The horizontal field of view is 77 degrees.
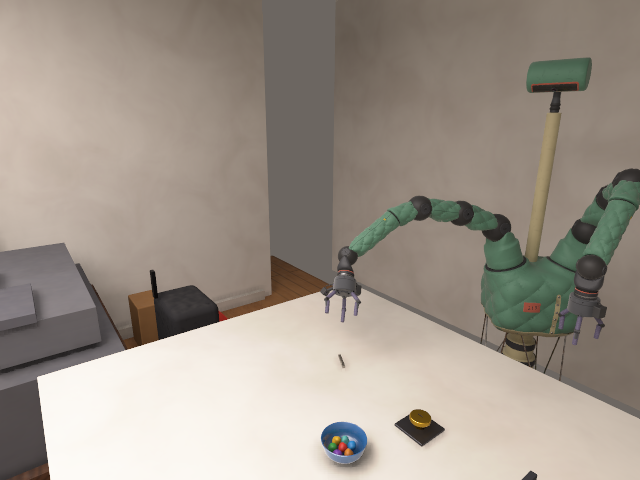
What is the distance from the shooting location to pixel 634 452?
3.478ft

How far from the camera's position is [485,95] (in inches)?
106.51

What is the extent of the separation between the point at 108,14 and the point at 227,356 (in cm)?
234.3

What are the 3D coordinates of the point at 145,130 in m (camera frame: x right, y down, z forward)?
(-1.220, -0.765, 2.813)

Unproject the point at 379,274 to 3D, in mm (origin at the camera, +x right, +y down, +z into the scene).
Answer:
(567, 329, 3835)

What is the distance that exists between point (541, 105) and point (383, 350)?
74.25 inches

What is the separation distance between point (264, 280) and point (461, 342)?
2.379 meters

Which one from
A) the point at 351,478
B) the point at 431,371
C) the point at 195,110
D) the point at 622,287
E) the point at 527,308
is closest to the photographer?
the point at 351,478

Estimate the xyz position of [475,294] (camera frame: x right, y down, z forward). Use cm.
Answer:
(116.9, 41.0, 302.6)

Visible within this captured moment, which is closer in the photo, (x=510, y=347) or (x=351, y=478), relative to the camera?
(x=351, y=478)

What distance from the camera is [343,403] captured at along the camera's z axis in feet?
4.066

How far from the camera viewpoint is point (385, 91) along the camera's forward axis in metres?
3.397

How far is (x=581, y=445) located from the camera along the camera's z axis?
3.551 feet

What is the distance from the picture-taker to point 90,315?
1.644 metres

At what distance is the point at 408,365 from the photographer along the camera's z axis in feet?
4.704

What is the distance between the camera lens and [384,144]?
350.6cm

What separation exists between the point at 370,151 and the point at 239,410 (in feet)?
9.407

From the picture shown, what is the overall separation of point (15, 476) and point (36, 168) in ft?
5.792

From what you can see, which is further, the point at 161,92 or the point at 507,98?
the point at 161,92

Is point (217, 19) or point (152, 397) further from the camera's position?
point (217, 19)

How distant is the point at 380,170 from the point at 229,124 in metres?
1.355

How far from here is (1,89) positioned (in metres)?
2.307

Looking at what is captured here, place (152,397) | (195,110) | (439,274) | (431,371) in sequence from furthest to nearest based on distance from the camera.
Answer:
1. (439,274)
2. (195,110)
3. (431,371)
4. (152,397)
